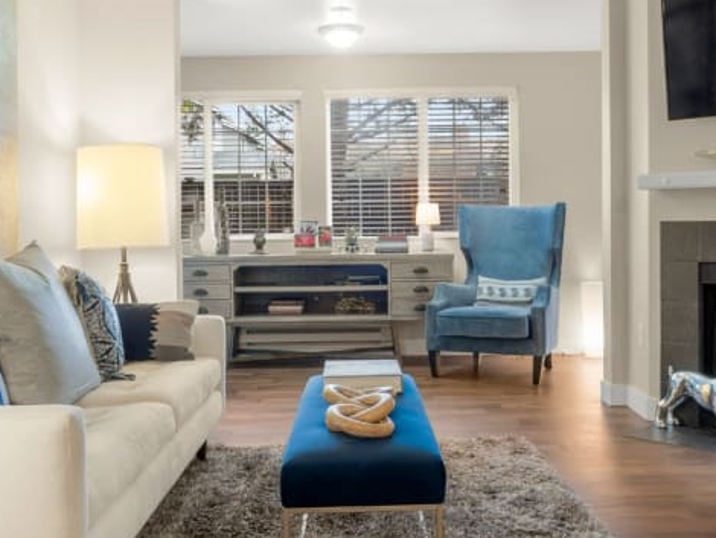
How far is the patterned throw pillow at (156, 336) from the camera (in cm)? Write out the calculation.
Edge pixels: (116, 311), (196, 311)
Real size ≈ 34.5 cm
Apparent size = 196 - 116 = 80 px
Focal length ≈ 890 px
Distance from the camera = focal length · real size / apparent size = 890 · 34.5 / 80 = 383.8 cm
